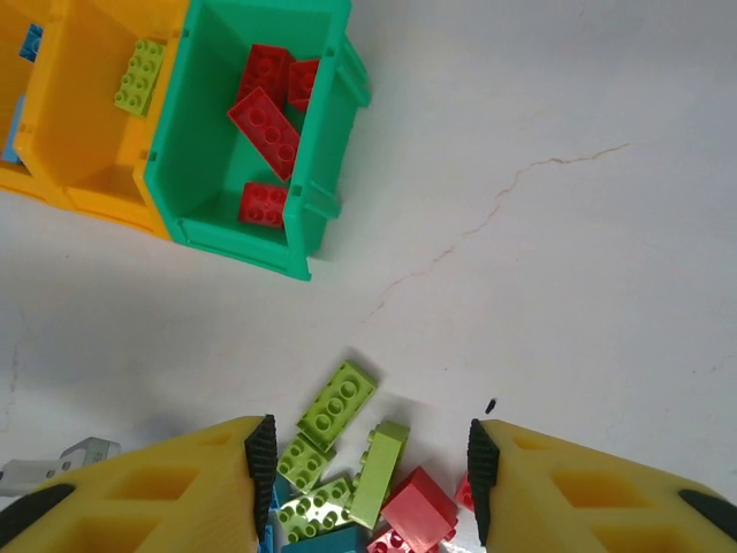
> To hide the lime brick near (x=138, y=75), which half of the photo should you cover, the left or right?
left
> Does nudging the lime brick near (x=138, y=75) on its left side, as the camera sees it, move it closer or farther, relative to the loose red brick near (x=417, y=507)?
closer
